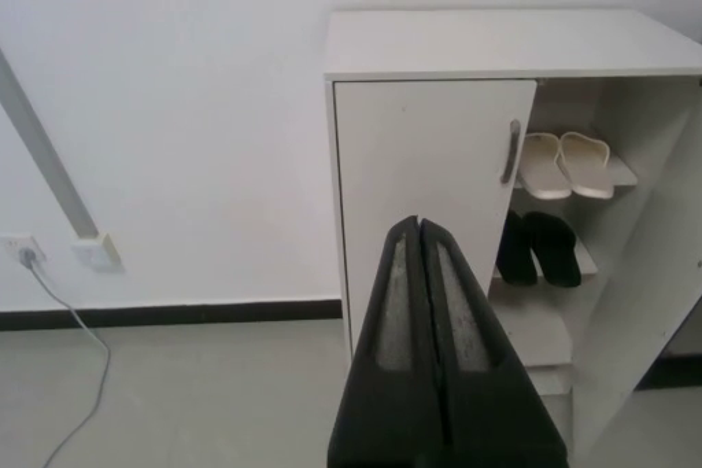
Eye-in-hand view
depth from camera for the black slipper seen at 546,228
[mm]

853

How far off is the small metal handle seen at 516,124 from whoever took this picture? [mm]

524

The black slipper seen at 546,228: how wide? [mm]

78

How distant is the small metal handle seen at 516,124 from the black slipper seen at 546,228? [mm]

379

